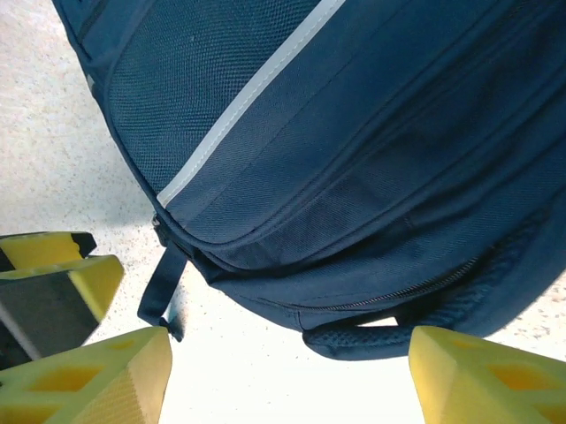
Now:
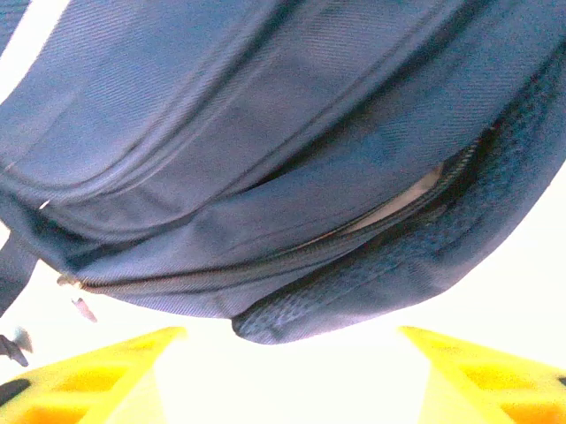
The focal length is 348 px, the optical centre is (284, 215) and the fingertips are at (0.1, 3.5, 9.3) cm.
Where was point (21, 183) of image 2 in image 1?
[189, 237]
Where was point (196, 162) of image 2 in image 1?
[291, 236]
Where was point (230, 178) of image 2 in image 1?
[311, 251]
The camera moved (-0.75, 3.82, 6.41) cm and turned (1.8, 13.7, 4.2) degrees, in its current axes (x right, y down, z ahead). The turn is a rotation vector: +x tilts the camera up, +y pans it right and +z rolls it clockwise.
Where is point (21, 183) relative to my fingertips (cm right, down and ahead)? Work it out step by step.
Same point in image 1: (189, 237)
Lens distortion: small
With the camera's turn undone = (189, 237) rotated by (-1.8, -13.7, -4.2) degrees = (94, 262)
Disparity in y = 262 - 183 = 79 px
Pixels from centre = 262 - 215 = 47 px
Depth = (focal length * move down - pixels from centre * move ahead) / disparity = (348 * 3.82 - 47 * 6.41) / 79 = (1329.36 - 301.27) / 79 = 1028.09 / 79 = 13.0 cm
Right of the camera ~ -10.0 cm
Down from the camera ~ -1.2 cm
Offset = (right, down, depth) - fingertips = (-10.0, -1.2, 13.0) - (0.1, 3.5, 9.3) = (-10.1, -4.7, 3.7) cm
Between the fingers? no
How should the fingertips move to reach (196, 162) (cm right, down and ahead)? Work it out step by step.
Same point in image 1: (291, 236)
Lens distortion: small
With the camera's turn undone = (291, 236) rotated by (-1.8, -13.7, -4.2) degrees = (209, 250)
Disparity in y = 250 - 162 = 88 px
Pixels from centre = 250 - 215 = 35 px
Depth = (focal length * move down - pixels from centre * move ahead) / disparity = (348 * 3.82 - 35 * 6.41) / 88 = (1329.36 - 224.35) / 88 = 1105.01 / 88 = 12.6 cm
Right of the camera = (x - centre x) * depth / focal length = (196 - 284) * 12.6 / 348 = -3.2 cm
Down from the camera = (y - centre y) * depth / focal length = (162 - 215) * 12.6 / 348 = -1.9 cm
Offset = (right, down, depth) - fingertips = (-3.2, -1.9, 12.6) - (0.1, 3.5, 9.3) = (-3.3, -5.4, 3.3) cm
Between the fingers? no
